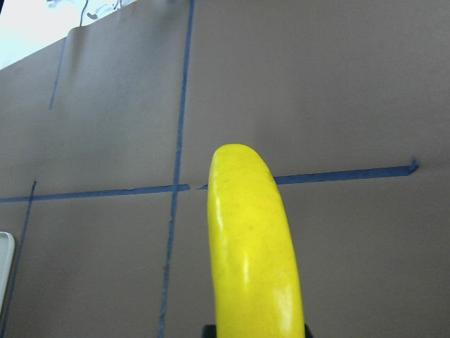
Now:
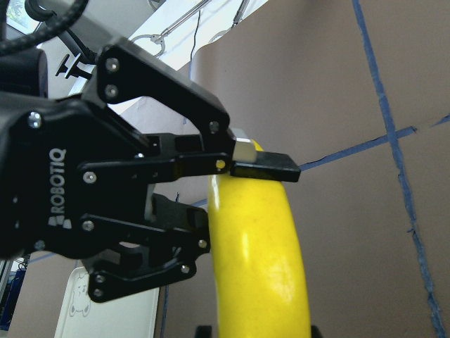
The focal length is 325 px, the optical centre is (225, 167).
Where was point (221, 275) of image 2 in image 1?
moved
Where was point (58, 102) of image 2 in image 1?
out of view
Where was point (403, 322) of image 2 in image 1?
out of view
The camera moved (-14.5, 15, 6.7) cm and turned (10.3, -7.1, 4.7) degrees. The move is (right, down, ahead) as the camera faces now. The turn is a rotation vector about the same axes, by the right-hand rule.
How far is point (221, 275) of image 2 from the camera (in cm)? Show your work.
Match in image 1: it moved, so can't triangulate
Depth by eye ≈ 13.4 cm
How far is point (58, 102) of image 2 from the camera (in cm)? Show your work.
Match in image 1: out of view, so can't triangulate
Depth by eye ≈ 14.3 cm
